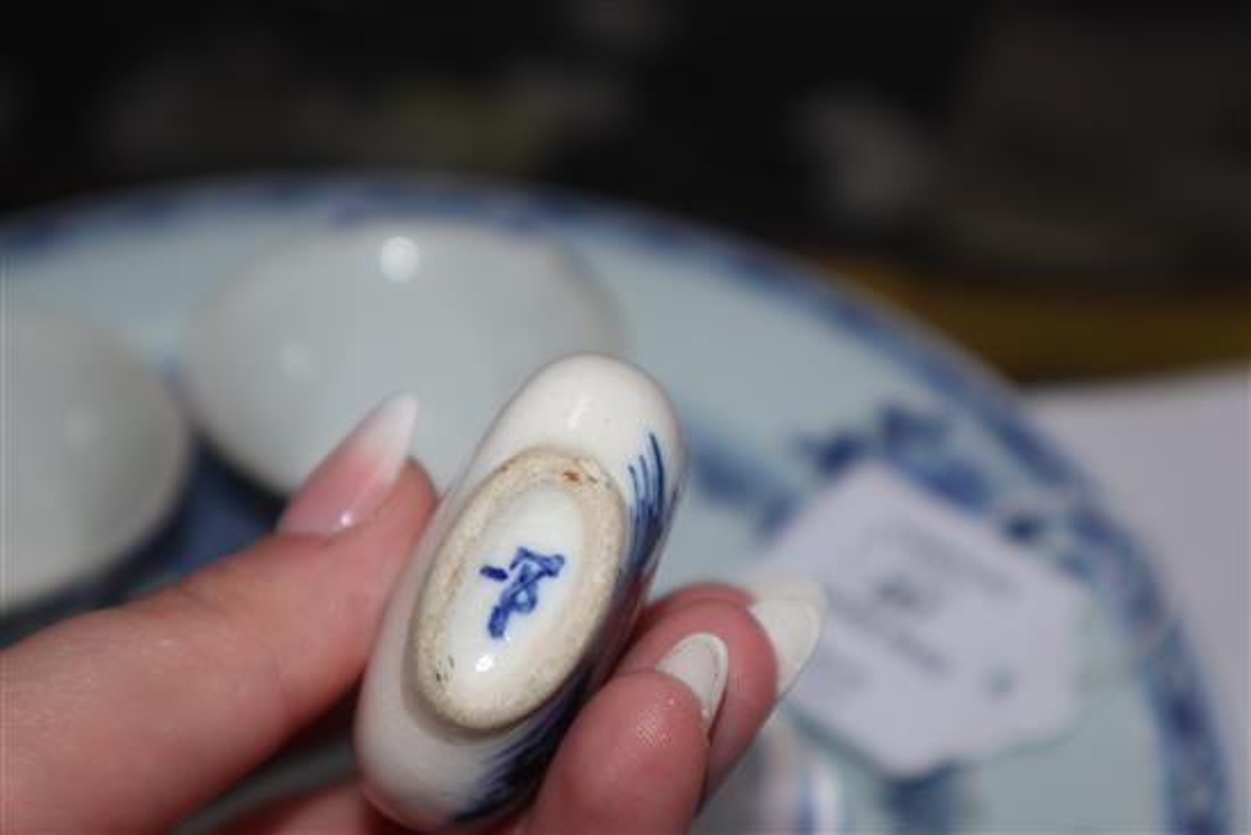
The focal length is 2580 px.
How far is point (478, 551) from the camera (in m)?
0.262
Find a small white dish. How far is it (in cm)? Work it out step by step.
Pixel: (385, 340)
Opposite edges: (189, 390), (594, 285)
Size in pixels = √((594 − 189)² + (390 − 285)²) = 418 px
Physical size ≈ 6.8 cm
Distance from the camera = focal length × physical size ÷ size in pixels = 2580 × 6.8 ÷ 418 = 42.0 cm
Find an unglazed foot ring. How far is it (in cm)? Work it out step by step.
Pixel: (517, 588)
Opposite edges: (451, 724), (583, 458)
Size in pixels = √((583 − 451)² + (724 − 458)²) = 297 px
Physical size ≈ 3.0 cm
Distance from the camera = focal length × physical size ÷ size in pixels = 2580 × 3.0 ÷ 297 = 26.1 cm
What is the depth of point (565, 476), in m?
0.265
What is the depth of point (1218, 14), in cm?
54.8
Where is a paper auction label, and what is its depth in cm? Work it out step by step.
Pixel: (931, 626)
Opposite edges: (808, 508), (1045, 736)
Size in pixels = √((1045 − 808)² + (736 − 508)²) = 329 px
Physical size ≈ 4.8 cm
Distance from the camera = focal length × physical size ÷ size in pixels = 2580 × 4.8 ÷ 329 = 37.6 cm
